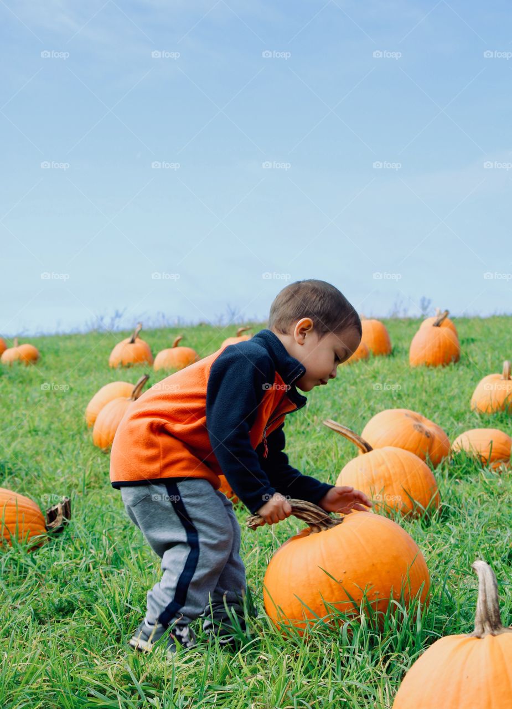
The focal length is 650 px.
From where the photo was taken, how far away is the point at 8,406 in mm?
7055

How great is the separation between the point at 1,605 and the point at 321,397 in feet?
13.2

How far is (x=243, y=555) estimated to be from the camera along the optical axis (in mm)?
3029

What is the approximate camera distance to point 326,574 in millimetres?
2246

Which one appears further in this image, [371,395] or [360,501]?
[371,395]

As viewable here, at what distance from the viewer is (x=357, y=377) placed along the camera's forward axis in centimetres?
714

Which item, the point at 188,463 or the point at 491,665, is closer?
the point at 491,665

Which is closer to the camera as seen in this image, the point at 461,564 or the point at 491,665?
the point at 491,665

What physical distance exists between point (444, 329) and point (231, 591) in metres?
5.92

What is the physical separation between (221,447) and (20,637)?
1.16m

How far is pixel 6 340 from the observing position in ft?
38.6

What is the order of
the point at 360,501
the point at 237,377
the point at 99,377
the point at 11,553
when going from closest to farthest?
the point at 237,377 < the point at 360,501 < the point at 11,553 < the point at 99,377

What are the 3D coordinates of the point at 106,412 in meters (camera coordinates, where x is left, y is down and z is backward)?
(1.26, 0.49, -5.48)

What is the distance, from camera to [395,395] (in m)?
6.27

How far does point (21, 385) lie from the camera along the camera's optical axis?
8250 millimetres

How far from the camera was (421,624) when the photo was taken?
84.7 inches

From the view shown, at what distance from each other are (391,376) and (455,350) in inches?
48.5

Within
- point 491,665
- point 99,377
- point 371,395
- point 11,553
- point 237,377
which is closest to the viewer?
point 491,665

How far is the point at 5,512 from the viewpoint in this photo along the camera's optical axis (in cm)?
344

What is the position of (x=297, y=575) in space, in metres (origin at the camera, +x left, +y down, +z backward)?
(-0.15, 0.78, -2.30)

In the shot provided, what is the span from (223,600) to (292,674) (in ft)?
1.65

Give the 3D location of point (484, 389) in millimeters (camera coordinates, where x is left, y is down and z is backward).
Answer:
(-2013, 305, -5727)

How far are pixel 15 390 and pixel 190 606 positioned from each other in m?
6.05
